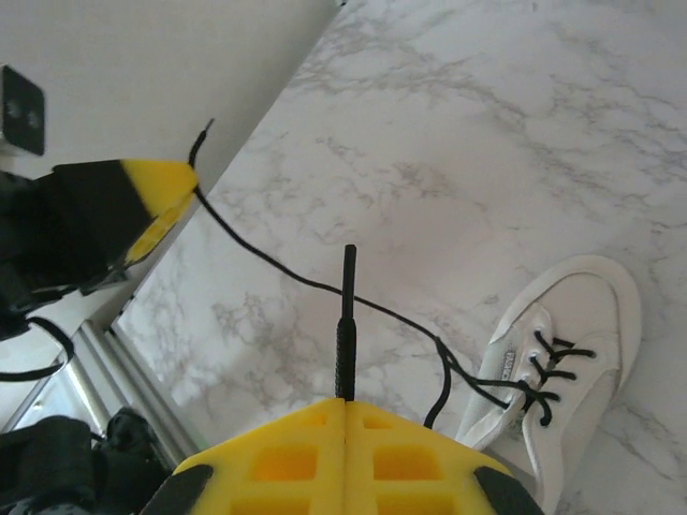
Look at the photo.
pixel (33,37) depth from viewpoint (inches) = 19.6
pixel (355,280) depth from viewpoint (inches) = 17.5
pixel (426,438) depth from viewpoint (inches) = 2.9
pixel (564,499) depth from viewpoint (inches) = 11.1
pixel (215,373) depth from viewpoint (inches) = 19.1
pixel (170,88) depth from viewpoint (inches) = 24.7
